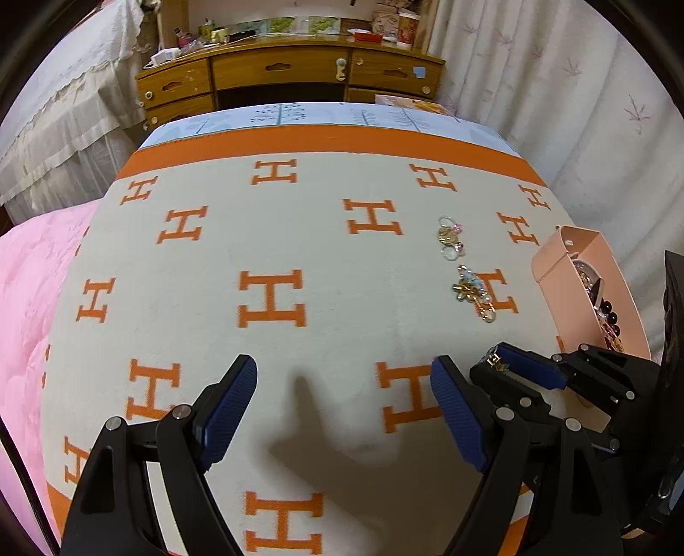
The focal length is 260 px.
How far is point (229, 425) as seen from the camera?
0.079 metres

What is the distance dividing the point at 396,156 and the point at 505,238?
15.7 centimetres

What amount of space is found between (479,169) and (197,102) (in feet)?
3.329

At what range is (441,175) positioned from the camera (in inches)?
10.69

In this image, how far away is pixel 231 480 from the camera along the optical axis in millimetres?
114

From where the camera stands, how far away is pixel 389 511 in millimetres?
112

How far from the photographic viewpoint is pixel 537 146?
1.374 ft

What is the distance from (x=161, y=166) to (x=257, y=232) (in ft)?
0.671

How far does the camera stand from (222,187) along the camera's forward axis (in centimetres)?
23.2

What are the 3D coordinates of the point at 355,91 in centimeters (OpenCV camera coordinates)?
(5.4, -72.6, 75.8)

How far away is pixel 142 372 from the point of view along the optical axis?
138 millimetres

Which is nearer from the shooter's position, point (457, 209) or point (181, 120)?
point (457, 209)

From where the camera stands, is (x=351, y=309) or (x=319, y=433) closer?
(x=319, y=433)

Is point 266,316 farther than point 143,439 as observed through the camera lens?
Yes

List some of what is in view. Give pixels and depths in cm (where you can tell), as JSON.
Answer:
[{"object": "wooden dresser", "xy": [282, 73], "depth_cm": 67.4}, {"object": "pink quilt", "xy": [26, 300]}]

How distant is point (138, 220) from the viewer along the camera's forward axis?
20.5 cm

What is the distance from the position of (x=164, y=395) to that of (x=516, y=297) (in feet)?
0.931

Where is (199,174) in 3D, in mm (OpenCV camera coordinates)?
(-158, -129, 242)
